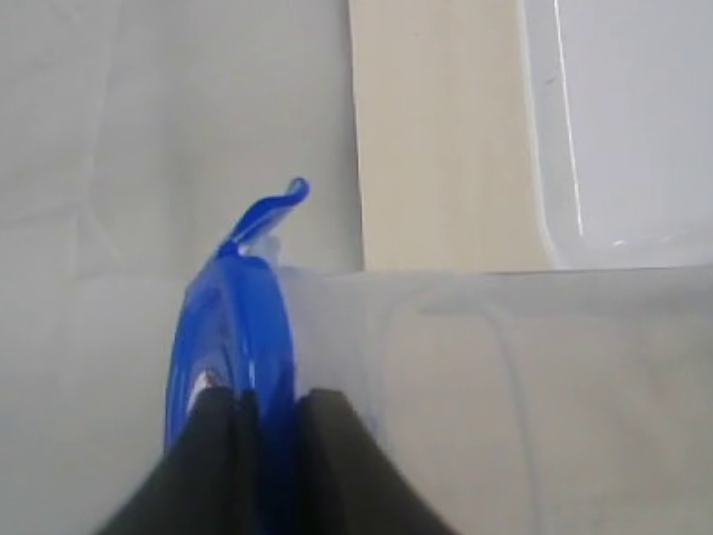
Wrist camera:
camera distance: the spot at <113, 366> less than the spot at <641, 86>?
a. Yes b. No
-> b
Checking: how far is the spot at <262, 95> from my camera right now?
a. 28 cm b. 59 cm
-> b
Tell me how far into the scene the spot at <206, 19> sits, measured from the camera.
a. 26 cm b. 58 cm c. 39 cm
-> b
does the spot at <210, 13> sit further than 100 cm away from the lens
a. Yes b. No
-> b
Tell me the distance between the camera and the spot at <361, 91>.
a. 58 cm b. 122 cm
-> a
